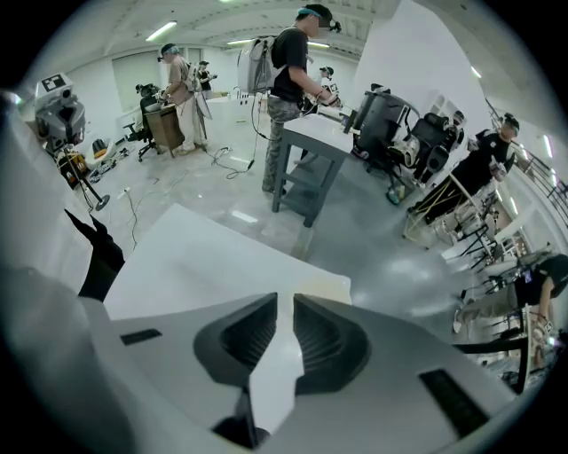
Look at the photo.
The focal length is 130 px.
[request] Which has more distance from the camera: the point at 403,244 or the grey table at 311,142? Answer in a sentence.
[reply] The point at 403,244 sits farther back.
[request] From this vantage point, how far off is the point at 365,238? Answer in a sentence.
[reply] It's 939 mm away.
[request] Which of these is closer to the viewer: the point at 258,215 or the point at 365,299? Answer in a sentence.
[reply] That's the point at 365,299.
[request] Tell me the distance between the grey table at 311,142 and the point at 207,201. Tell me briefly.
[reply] About 1123 mm, straight-line.
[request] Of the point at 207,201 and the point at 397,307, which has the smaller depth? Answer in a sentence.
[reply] The point at 397,307 is closer.
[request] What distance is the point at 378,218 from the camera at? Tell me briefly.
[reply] About 1098 mm.
